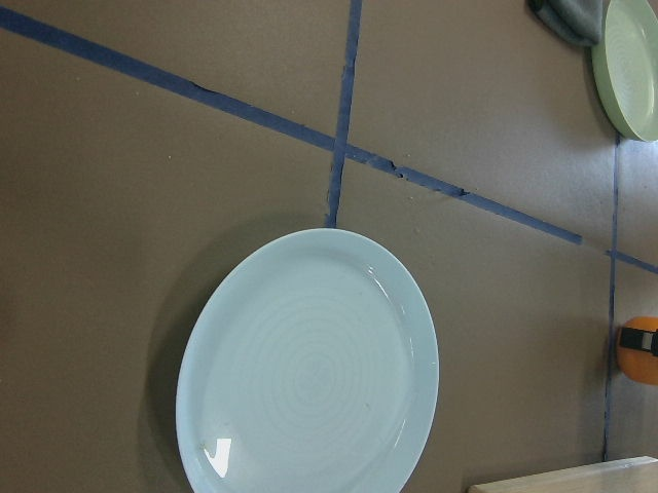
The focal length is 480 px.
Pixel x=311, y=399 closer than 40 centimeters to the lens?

yes

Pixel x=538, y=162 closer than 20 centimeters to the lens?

no

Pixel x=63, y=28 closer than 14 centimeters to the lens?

no

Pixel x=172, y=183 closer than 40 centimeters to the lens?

yes

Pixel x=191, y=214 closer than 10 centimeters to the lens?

no

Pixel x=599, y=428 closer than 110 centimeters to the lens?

yes

